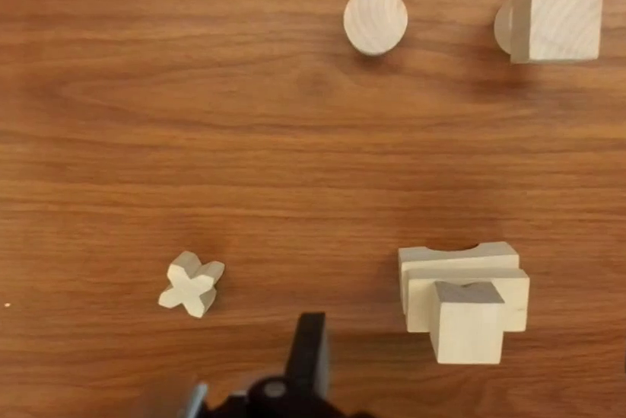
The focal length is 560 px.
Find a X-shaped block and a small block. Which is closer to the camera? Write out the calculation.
X-shaped block: pixel (189, 286), depth ≈ 29.8 cm
Small block: pixel (469, 333), depth ≈ 25.9 cm
Comparison: 25.9 < 29.8
Closer to the camera: small block
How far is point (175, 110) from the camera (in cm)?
29.5
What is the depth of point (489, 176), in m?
0.309
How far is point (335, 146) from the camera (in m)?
0.302
